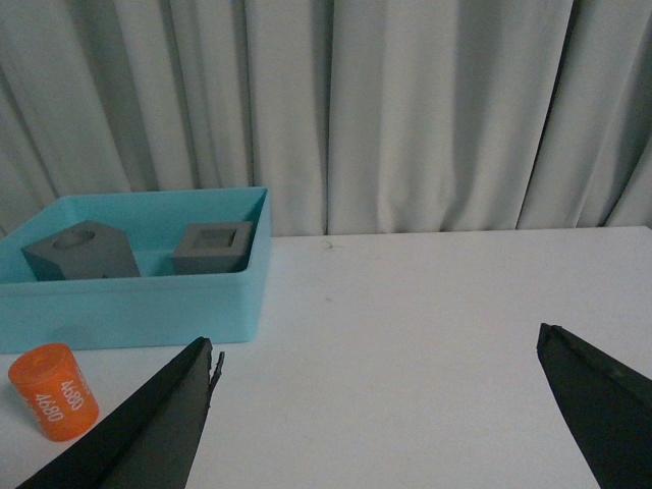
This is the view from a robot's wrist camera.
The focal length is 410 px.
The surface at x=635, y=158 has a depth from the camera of 63 cm.
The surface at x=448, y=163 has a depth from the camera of 64 cm.
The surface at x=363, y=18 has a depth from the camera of 50 cm.
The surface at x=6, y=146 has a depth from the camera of 60 cm.
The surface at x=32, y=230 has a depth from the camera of 54 cm.
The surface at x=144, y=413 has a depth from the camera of 7 cm.
